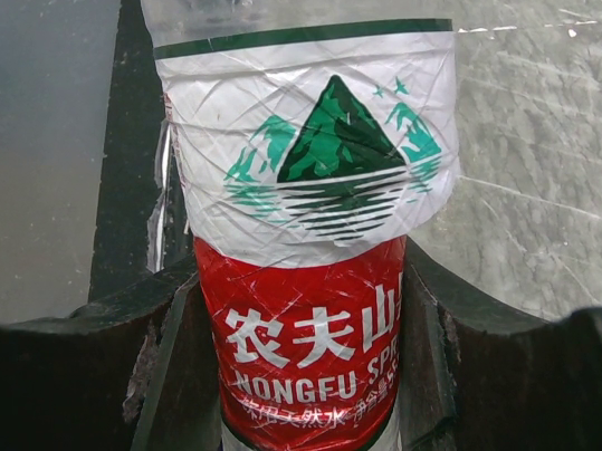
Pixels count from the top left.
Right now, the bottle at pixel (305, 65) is 90 mm from the gripper tips.
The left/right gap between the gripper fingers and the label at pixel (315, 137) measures 3 mm right.
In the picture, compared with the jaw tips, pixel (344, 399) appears lower.
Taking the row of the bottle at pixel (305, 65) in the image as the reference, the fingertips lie below it.
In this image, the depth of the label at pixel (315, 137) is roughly 69 mm.
